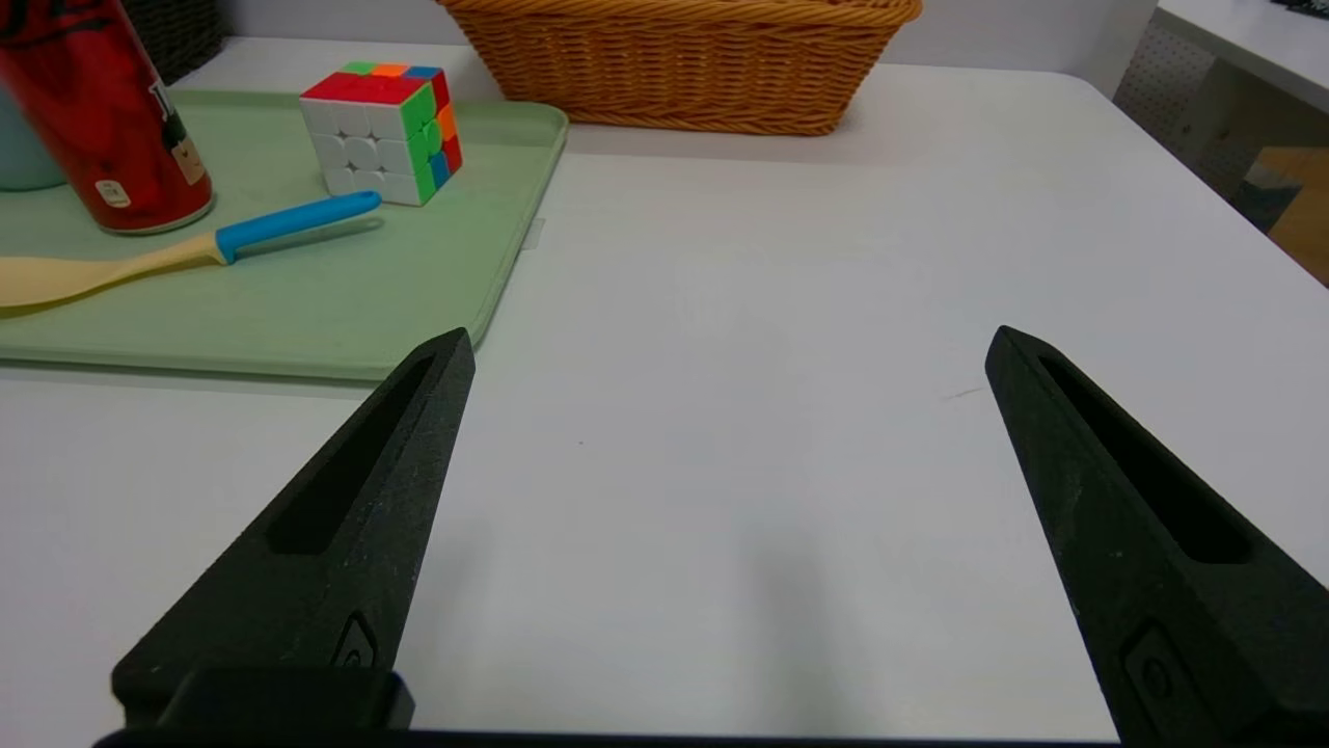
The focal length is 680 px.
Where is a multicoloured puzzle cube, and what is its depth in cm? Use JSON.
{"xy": [380, 121], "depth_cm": 33.4}
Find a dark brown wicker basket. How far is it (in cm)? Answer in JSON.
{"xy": [182, 37], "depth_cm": 50.4}
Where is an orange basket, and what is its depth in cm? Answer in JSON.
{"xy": [731, 65], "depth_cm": 40.9}
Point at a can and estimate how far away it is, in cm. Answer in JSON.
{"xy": [80, 76], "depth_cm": 28.9}
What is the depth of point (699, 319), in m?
0.30
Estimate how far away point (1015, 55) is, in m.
0.56
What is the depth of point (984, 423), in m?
0.26
